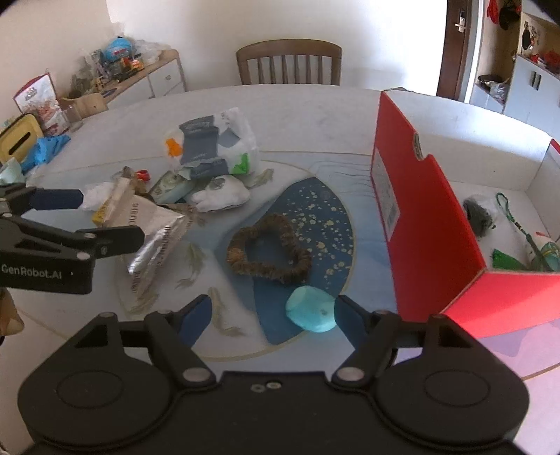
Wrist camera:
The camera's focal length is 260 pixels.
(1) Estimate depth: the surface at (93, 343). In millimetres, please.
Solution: Somewhere near 67 millimetres.
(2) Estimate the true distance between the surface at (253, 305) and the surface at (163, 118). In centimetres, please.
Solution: They're about 45.6 centimetres apart.
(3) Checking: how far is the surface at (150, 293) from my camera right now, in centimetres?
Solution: Roughly 21.6 centimetres from the viewpoint.
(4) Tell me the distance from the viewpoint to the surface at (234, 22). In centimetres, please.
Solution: Its depth is about 86.6 centimetres.
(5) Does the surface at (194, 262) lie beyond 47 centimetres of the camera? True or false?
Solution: False.
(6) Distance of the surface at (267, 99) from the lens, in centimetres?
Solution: Somewhere near 46.5 centimetres.
